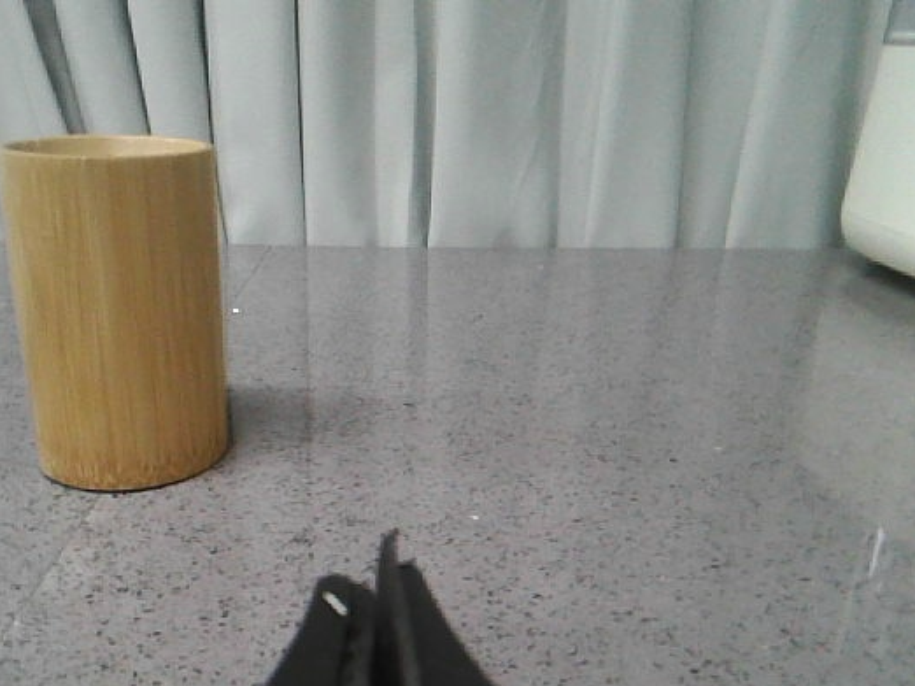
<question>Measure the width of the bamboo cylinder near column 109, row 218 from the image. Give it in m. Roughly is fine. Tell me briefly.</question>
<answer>The real width of the bamboo cylinder near column 109, row 218 is roughly 0.08 m.</answer>
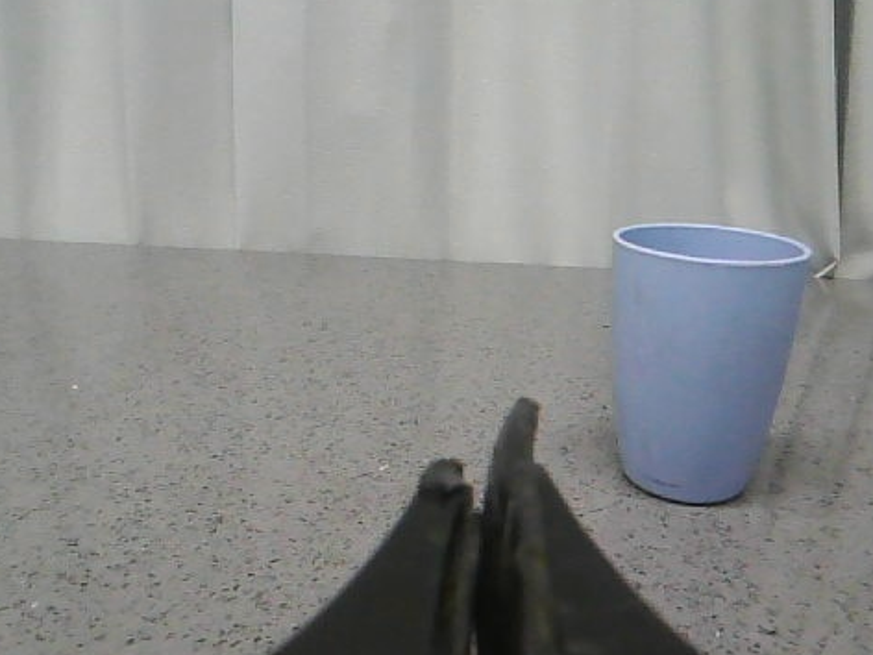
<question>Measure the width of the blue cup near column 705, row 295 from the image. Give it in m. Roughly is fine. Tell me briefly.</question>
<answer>The real width of the blue cup near column 705, row 295 is roughly 0.07 m.</answer>
